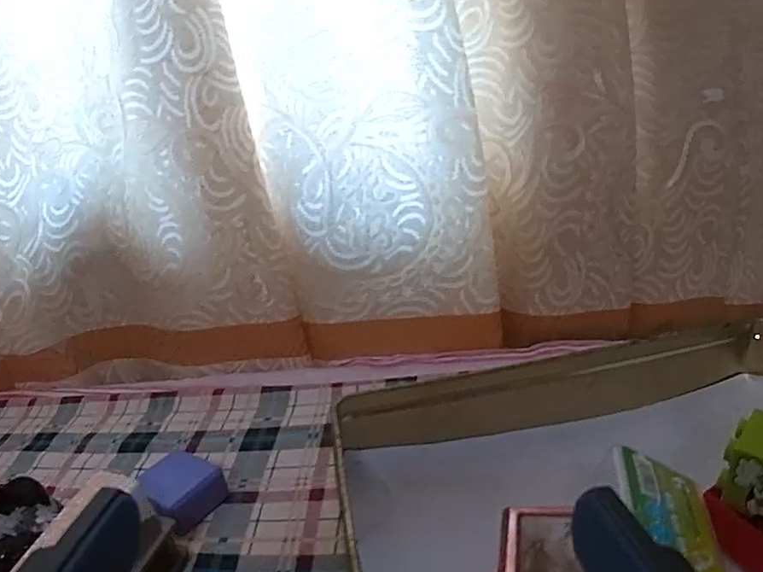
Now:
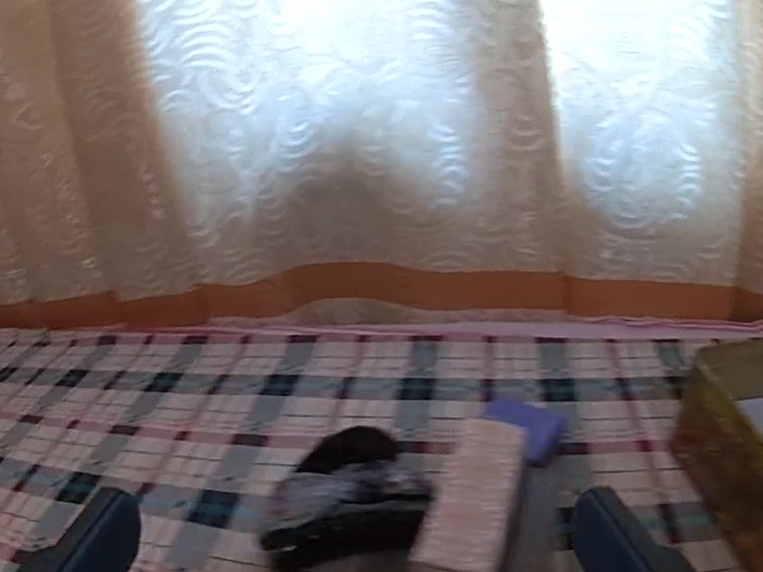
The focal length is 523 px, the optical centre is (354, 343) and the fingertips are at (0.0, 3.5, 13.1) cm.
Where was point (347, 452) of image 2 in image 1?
[17, 498]
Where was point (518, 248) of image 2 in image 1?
[243, 302]
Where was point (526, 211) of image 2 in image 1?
[241, 267]
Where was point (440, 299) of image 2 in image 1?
[190, 355]
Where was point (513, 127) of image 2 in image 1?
[211, 190]
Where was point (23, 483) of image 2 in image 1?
out of view
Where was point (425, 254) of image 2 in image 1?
[169, 315]
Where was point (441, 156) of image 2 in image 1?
[161, 225]
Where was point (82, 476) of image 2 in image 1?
out of view
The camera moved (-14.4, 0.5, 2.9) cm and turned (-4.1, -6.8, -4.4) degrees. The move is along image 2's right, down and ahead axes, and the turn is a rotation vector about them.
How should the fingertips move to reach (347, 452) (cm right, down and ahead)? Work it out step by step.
Same point in image 1: (17, 498)
Lens distortion: too large to triangulate
Estimated depth ≈ 20.7 cm
Right of the camera = (x − centre x) × depth / focal length = (347 − 354) × 20.7 / 523 = -0.3 cm
Down from the camera = (y − centre y) × depth / focal length = (452 − 343) × 20.7 / 523 = 4.3 cm
From the fingertips = (right, down, depth) − fingertips = (-0.3, 4.3, 20.7) − (0.0, 3.5, 13.1) = (-0.3, 0.8, 7.6) cm
Would closing now pinch that exact spot? no
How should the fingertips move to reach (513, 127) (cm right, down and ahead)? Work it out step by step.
Same point in image 1: (211, 190)
Lens distortion: too large to triangulate
Estimated depth ≈ 29.4 cm
Right of the camera ≈ 9.9 cm
Down from the camera ≈ -13.4 cm
From the fingertips = (right, down, depth) − fingertips = (9.9, -13.4, 29.4) − (0.0, 3.5, 13.1) = (9.9, -16.9, 16.3) cm
Would closing now pinch that exact spot? no
